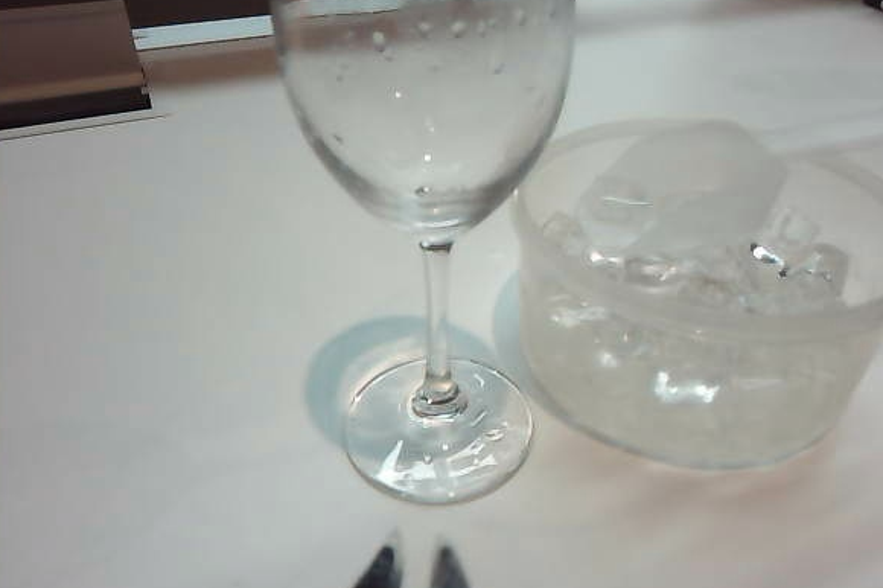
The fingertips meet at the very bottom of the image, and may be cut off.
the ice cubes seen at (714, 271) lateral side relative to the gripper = right
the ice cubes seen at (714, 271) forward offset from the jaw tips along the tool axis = 0.219 m
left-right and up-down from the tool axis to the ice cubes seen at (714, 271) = 0.113 m right; 0.065 m down
